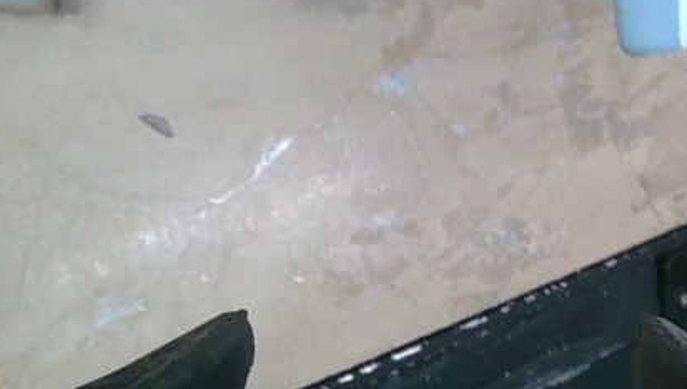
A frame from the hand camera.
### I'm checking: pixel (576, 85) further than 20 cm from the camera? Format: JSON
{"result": true}

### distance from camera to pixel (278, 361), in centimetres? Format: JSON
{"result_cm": 35.5}

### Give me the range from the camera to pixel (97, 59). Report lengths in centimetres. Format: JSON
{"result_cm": 29.3}

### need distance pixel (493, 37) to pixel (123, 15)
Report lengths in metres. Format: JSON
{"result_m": 0.180}

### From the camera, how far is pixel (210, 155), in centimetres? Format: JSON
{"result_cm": 31.9}

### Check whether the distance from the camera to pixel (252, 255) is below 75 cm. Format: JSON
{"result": true}

